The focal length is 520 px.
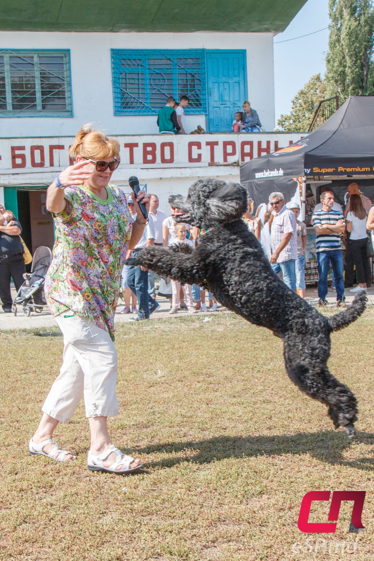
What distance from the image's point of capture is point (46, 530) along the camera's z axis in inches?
105

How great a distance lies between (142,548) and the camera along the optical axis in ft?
8.17

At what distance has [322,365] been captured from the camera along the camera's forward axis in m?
3.15

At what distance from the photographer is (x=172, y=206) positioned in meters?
3.26

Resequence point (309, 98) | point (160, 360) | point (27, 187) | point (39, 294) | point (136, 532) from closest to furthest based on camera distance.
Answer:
point (136, 532)
point (160, 360)
point (39, 294)
point (27, 187)
point (309, 98)

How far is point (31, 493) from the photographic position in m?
3.06

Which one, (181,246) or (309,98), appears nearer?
(181,246)

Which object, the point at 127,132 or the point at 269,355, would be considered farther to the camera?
the point at 127,132

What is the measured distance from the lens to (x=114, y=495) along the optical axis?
118 inches

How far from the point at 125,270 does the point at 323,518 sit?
6600 mm

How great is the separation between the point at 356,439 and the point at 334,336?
3468 mm

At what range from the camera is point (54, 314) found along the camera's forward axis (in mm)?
3275

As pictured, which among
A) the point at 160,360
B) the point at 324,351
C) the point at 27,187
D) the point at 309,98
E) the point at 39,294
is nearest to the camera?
the point at 324,351

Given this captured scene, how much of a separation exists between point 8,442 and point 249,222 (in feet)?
21.7

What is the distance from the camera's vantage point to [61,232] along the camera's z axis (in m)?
3.14

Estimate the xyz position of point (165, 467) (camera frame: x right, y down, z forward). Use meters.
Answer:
(-0.14, 1.22, 3.37)

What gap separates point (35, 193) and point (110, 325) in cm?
1501

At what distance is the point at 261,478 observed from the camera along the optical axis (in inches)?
124

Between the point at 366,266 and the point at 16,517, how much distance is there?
31.1 ft

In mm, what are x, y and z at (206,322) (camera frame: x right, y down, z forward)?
(317, 689, 8445)

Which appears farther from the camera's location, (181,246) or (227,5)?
(227,5)

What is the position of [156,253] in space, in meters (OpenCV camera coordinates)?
(-0.19, -0.16, 3.12)

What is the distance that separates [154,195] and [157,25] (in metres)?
8.18
